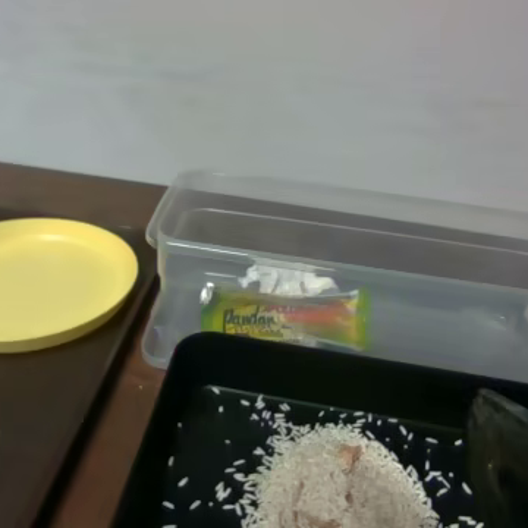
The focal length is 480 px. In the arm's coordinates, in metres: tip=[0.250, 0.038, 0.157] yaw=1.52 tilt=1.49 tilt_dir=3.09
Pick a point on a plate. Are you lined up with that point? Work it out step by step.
Plate: at (24, 280)
Going straight down, the gripper lands: below the picture
Gap right in the picture ≈ -0.162 m
Gap up in the picture ≈ 0.278 m
Picture right, in the arm's axes = (cos(yaw), sin(yaw)) = (cos(1.52), sin(1.52)) = (0.051, 0.999)
Picture up, in the arm's axes = (-sin(yaw), cos(yaw)) = (-0.999, 0.051)
Move = gap right * picture right + gap up * picture up = -0.162 * (0.051, 0.999) + 0.278 * (-0.999, 0.051) = (-0.286, -0.148) m
Goal = tip + move = (0.250, 0.038) + (-0.286, -0.148) = (-0.036, -0.110) m
Distance to move = sqrt((-0.286)^2 + (-0.148)^2) = 0.322 m
Lined up (within 0.02 m)? 0.322 >= 0.02, so no
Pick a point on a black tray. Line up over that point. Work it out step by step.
Black tray: at (333, 383)
Going straight down, the gripper lands: below the picture
Gap right in the picture ≈ 0.079 m
Gap up in the picture ≈ 0.164 m
Picture right, in the arm's axes = (cos(yaw), sin(yaw)) = (cos(1.52), sin(1.52)) = (0.051, 0.999)
Picture up, in the arm's axes = (-sin(yaw), cos(yaw)) = (-0.999, 0.051)
Move = gap right * picture right + gap up * picture up = 0.079 * (0.051, 0.999) + 0.164 * (-0.999, 0.051) = (-0.160, 0.087) m
Goal = tip + move = (0.250, 0.038) + (-0.160, 0.087) = (0.090, 0.125) m
Distance to move = sqrt((-0.160)^2 + 0.087^2) = 0.182 m
Already lined up (within 0.02 m)? 0.182 >= 0.02, so no
